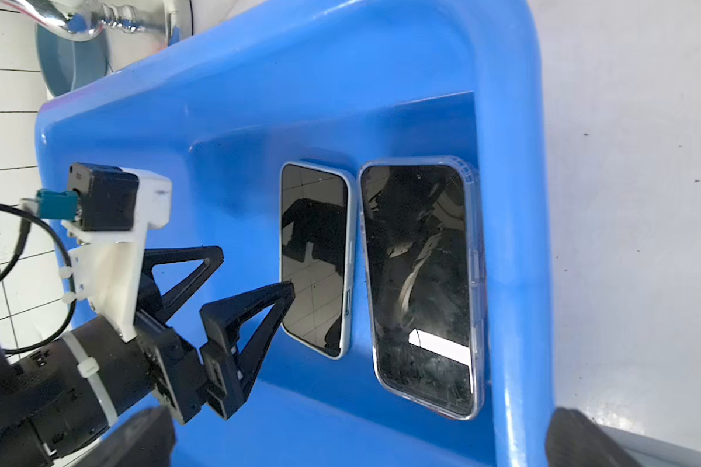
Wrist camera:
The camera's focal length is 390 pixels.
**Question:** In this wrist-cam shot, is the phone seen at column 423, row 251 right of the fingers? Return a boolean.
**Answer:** true

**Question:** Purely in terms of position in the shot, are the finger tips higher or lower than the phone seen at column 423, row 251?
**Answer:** lower

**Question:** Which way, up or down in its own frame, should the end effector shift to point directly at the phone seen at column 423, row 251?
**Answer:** down

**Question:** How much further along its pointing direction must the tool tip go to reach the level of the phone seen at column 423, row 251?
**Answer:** 14.2 cm

